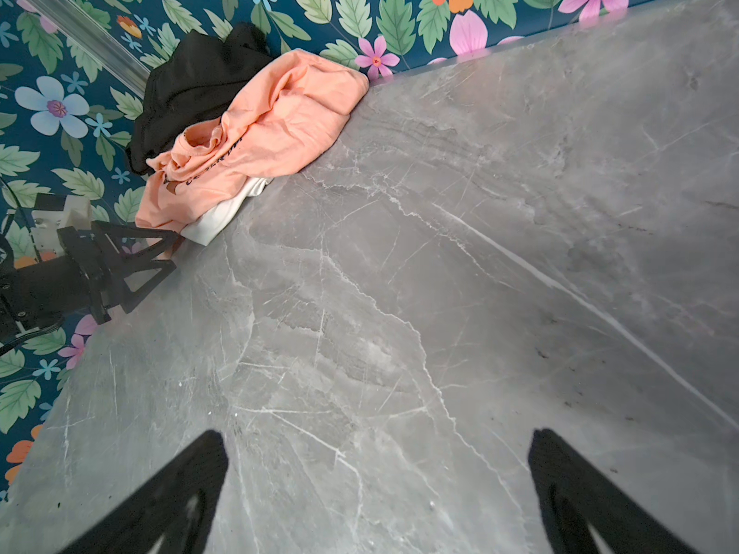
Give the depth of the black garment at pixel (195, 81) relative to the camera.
around 38.8 centimeters
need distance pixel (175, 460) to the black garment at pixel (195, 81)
around 45.0 centimeters
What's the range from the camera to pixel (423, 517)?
around 19.8 centimeters
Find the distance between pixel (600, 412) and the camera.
around 17.4 centimeters
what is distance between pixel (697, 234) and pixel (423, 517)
around 23.2 centimeters
